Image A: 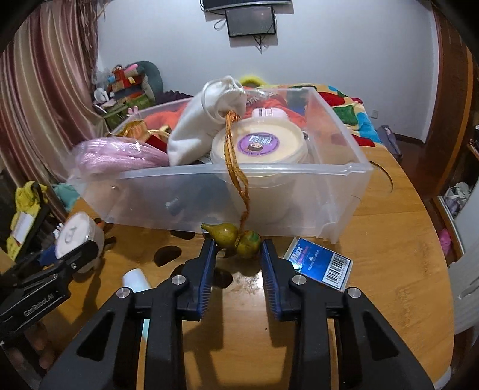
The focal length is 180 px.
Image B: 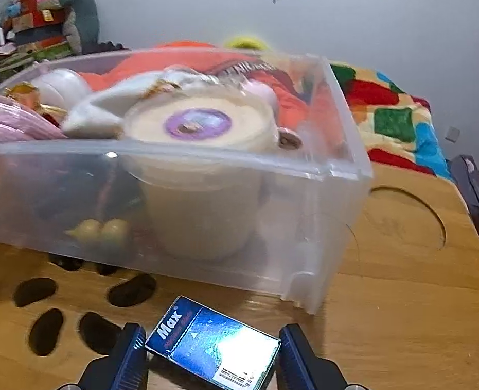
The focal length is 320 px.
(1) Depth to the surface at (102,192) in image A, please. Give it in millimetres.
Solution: 132 mm.
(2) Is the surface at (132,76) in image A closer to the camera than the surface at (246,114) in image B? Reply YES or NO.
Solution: NO.
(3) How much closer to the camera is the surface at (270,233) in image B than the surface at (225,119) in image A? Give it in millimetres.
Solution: 20 mm.
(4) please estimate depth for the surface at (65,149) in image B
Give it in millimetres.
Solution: 103 mm.
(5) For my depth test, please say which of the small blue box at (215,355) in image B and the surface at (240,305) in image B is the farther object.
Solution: The surface at (240,305) in image B.
